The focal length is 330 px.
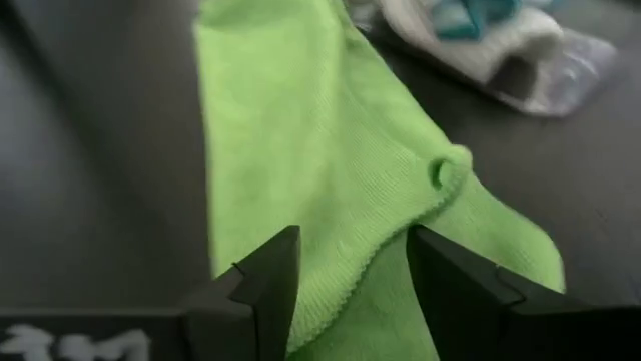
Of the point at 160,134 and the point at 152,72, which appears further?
the point at 152,72

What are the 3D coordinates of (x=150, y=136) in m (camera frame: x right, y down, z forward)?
(-0.119, -0.031, 0.224)

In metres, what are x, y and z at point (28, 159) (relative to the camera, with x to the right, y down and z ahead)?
(-0.193, -0.014, 0.210)

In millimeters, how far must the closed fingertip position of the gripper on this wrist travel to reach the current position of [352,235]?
54

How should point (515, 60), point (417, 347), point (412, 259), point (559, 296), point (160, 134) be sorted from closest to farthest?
point (559, 296), point (412, 259), point (417, 347), point (160, 134), point (515, 60)

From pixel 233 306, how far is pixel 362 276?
0.10 meters

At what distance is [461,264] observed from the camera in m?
0.07

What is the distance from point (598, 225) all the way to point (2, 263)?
0.31 metres

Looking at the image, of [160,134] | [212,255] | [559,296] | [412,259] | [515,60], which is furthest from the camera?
[515,60]

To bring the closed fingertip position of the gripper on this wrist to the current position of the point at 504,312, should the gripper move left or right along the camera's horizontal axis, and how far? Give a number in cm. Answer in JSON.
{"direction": "right", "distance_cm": 2.2}

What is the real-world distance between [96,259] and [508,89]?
11.68 inches

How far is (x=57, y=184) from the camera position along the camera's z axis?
0.20 metres

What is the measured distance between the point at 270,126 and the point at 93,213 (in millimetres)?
116

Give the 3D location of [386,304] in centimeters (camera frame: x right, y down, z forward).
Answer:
(2.9, 5.6, 14.7)

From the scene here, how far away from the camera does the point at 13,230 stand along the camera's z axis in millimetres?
176

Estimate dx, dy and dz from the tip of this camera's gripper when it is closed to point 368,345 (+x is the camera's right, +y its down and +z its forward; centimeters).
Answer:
(0.9, 5.1, 2.9)

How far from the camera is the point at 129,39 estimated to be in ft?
1.04

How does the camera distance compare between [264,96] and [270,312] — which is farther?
[264,96]

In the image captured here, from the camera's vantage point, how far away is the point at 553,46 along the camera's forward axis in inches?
9.70

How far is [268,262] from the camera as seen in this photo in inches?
2.99

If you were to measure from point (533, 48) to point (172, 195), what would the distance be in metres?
0.28

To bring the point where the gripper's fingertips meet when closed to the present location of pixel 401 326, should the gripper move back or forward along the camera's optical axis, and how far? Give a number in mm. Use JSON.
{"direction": "forward", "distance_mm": 33}

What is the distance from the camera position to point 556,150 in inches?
8.35

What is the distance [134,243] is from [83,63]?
213mm

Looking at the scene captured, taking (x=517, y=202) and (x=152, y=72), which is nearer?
(x=517, y=202)

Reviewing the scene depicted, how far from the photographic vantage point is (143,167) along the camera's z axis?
0.20 metres

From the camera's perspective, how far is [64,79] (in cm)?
27.0
